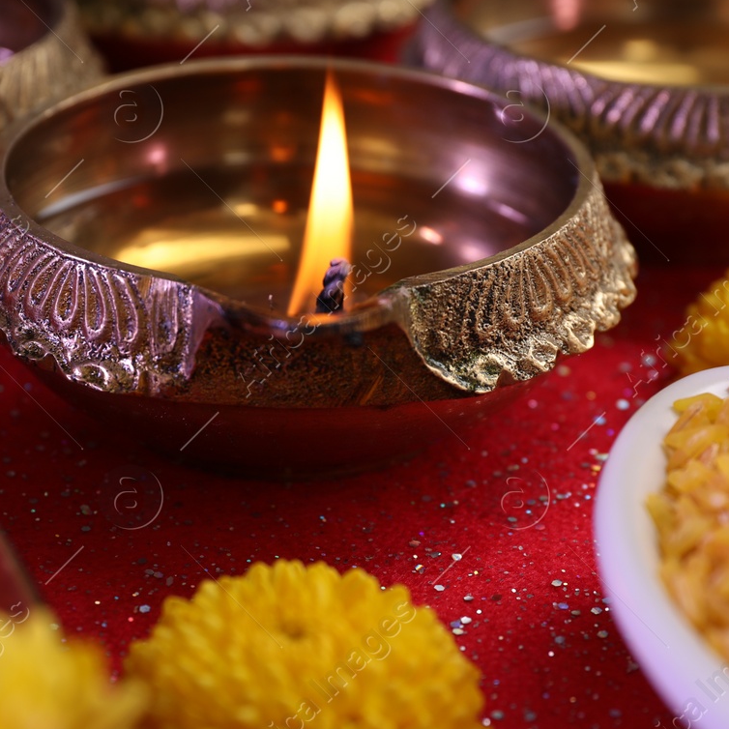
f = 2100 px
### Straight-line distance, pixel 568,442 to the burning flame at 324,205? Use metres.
Around 0.043 m

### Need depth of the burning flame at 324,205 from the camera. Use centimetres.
Around 25.3 cm

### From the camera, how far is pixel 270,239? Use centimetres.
Around 27.5 cm

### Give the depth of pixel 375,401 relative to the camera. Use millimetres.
Around 226 mm

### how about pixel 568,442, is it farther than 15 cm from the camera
Yes

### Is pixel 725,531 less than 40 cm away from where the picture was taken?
Yes

